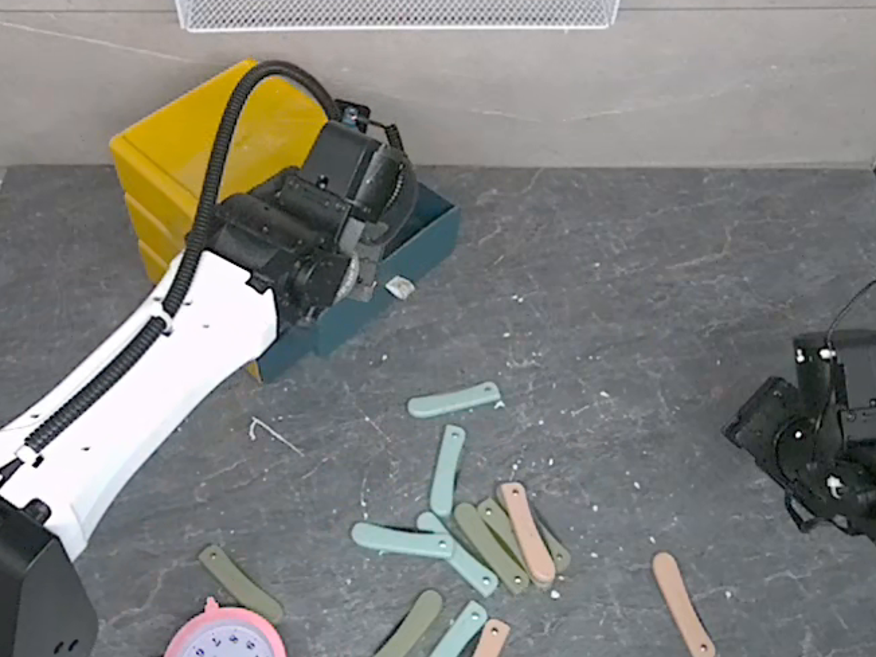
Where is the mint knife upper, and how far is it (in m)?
(435, 403), 1.016 m
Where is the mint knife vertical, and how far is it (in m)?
(445, 477), 0.964 m
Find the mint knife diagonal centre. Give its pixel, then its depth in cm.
(429, 523), 93.3 cm
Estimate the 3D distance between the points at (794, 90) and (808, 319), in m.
0.28
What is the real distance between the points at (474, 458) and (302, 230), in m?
0.47
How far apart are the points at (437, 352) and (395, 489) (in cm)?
16.8
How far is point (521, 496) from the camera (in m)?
0.94
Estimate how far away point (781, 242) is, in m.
1.17
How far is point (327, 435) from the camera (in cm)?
99.9
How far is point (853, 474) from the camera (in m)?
0.64
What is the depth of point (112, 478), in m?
0.50
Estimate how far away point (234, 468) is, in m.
0.98
